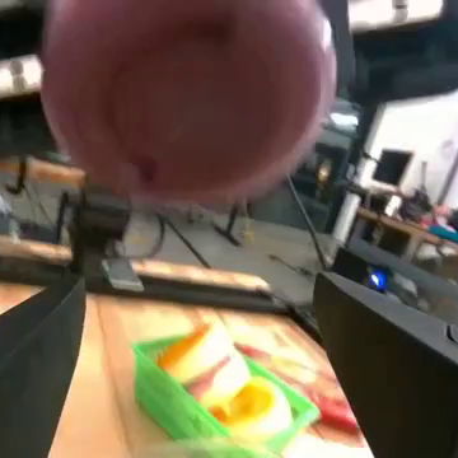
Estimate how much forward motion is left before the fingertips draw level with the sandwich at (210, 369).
0.207 m

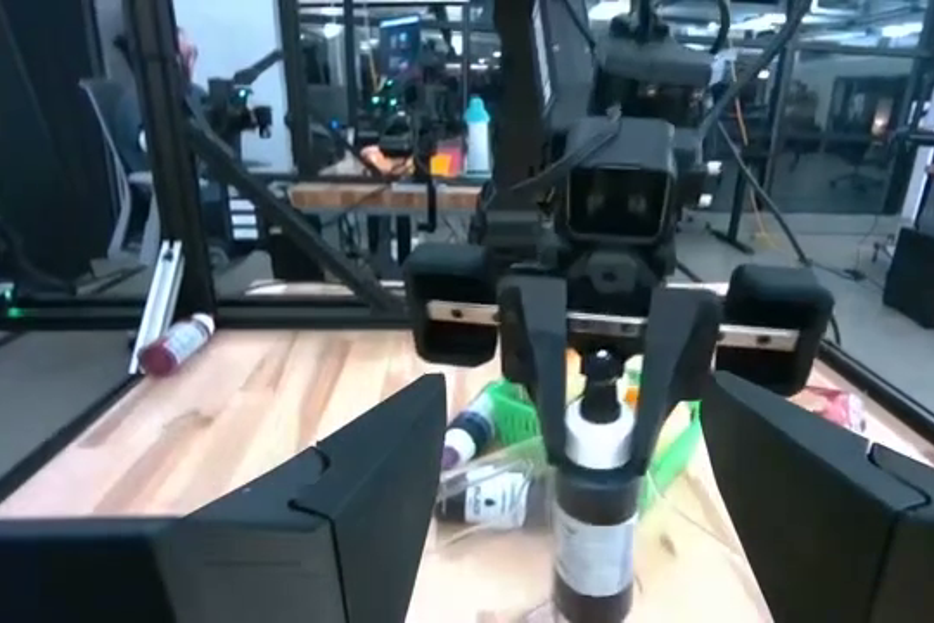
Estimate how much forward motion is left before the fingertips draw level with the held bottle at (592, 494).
0.069 m

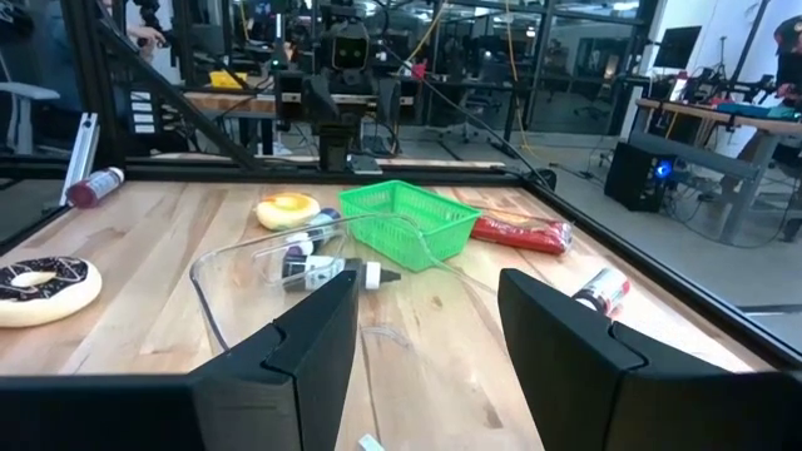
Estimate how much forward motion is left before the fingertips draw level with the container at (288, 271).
0.265 m

